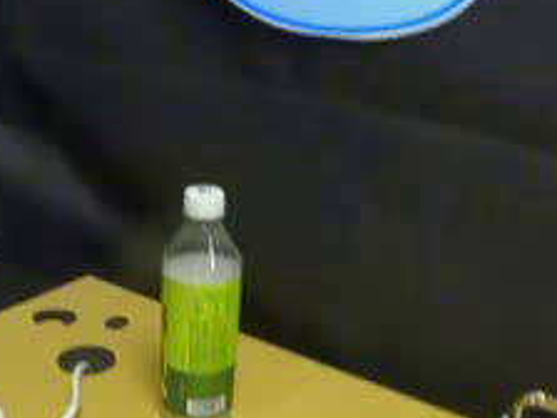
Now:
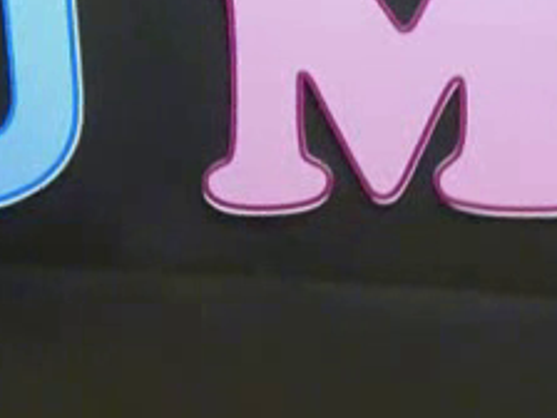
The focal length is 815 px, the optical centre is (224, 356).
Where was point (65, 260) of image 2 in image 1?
[440, 116]
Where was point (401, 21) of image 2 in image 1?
out of view
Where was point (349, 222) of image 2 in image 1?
out of view
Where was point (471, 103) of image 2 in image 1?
out of view
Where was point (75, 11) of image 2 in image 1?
out of view
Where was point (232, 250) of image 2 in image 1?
out of view
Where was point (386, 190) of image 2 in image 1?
out of view
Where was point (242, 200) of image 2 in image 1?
out of view
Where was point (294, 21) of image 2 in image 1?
out of view
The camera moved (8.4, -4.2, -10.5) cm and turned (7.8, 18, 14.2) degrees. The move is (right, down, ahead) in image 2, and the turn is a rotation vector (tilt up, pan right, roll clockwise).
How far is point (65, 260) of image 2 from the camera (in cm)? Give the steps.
Match in image 1: (440, 116)
Lens distortion: too large to triangulate
Depth by eye ≈ 78.8 cm
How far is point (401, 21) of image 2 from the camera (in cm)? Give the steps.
Match in image 1: out of view, so can't triangulate
Depth by eye ≈ 63.4 cm
